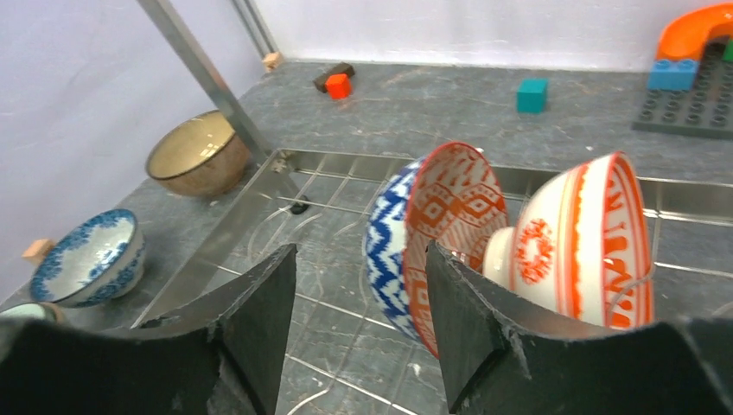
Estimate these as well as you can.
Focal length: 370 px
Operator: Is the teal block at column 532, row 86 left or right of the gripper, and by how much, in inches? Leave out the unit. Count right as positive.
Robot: 7
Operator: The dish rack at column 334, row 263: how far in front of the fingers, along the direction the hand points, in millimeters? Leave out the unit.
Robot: 97
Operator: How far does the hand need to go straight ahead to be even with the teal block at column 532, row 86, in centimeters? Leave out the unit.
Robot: 26
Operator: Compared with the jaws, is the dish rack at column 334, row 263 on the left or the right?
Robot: left
